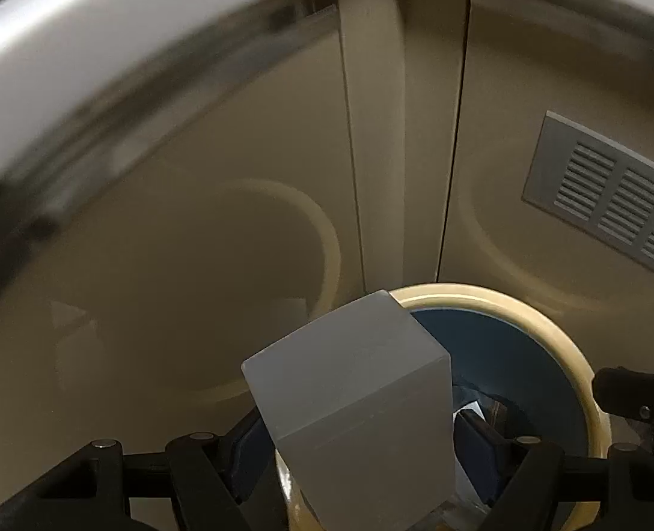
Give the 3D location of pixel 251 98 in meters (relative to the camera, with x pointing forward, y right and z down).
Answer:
(0.208, -0.038, -0.082)

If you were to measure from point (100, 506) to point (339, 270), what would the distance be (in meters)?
0.323

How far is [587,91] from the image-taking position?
0.727 ft

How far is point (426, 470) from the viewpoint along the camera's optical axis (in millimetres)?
142

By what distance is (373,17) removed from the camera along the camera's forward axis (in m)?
0.247

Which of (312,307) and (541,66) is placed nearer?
(541,66)

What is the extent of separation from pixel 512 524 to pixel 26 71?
0.554ft

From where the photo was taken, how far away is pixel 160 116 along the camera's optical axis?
171 mm

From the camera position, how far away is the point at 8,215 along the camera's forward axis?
0.429ft

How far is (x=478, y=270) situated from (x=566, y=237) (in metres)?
0.116

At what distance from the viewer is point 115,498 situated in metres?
0.069

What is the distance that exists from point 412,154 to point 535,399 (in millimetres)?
279

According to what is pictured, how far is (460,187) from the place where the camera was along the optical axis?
35.9cm

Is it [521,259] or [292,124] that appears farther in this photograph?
[521,259]

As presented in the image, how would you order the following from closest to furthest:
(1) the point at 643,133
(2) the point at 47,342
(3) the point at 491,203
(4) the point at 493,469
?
(4) the point at 493,469 < (2) the point at 47,342 < (1) the point at 643,133 < (3) the point at 491,203

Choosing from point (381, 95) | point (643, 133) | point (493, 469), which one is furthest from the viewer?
point (381, 95)

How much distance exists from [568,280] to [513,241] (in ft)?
0.193

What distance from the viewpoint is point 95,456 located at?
0.085m

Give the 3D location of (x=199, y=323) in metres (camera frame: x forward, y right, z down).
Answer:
(0.254, -0.075, 0.033)

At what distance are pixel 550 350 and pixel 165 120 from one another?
35.6cm

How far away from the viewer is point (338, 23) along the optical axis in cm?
22.7

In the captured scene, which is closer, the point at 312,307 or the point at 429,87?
the point at 429,87

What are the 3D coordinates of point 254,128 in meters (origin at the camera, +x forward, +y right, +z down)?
(0.219, -0.037, -0.070)
